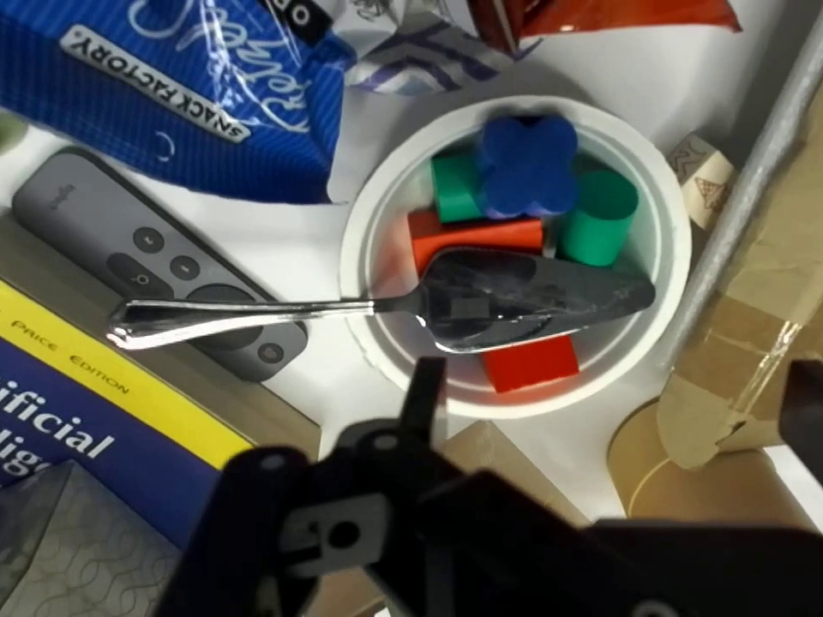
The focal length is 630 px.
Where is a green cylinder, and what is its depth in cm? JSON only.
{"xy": [602, 217], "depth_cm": 26.3}
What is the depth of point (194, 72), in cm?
19.7
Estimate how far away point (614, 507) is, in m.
0.452
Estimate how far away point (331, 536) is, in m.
0.113
